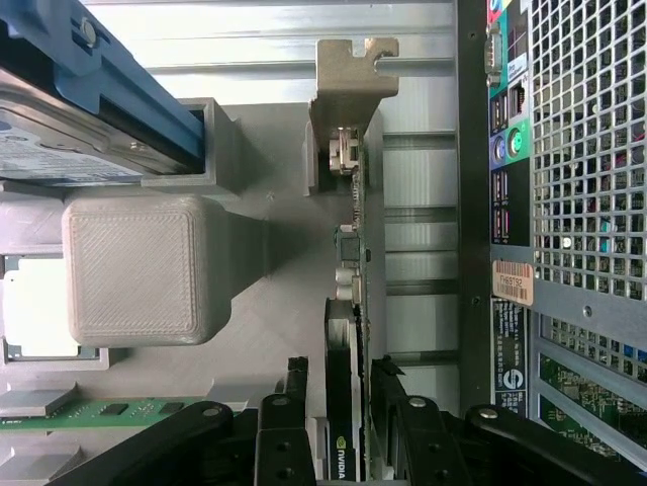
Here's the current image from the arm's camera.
What's the camera's distance to the gpu at (344, 436)?
about 14.1 cm
What's the camera's distance to the surface at (34, 381)?
about 21.2 cm
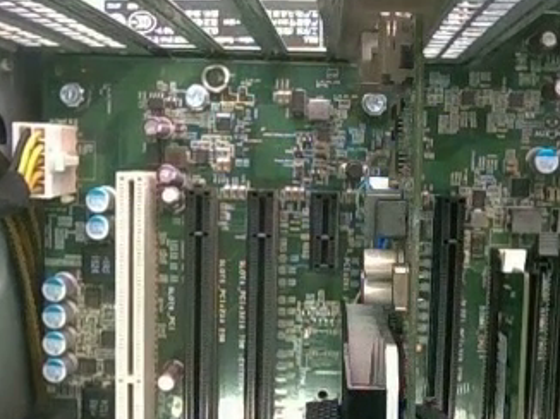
What's the camera's distance to the surface at (517, 45)?
about 21.5 cm
What's the camera's distance to the green motherboard at (275, 134)?
about 22.6 cm
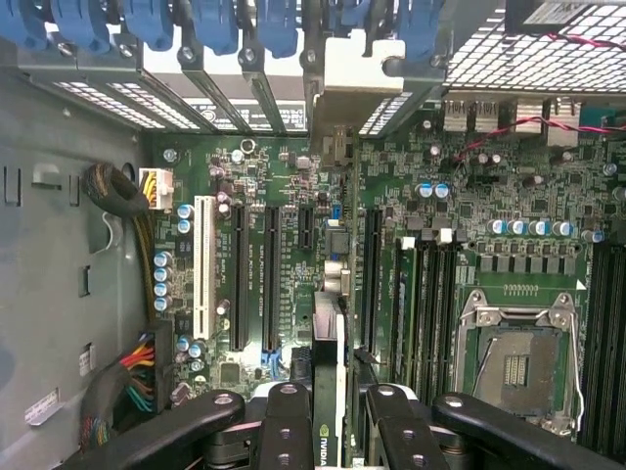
What's the camera's distance to the green motherboard at (294, 177)?
about 23.7 cm
What's the camera's distance to the surface at (509, 410)?
about 24.5 cm
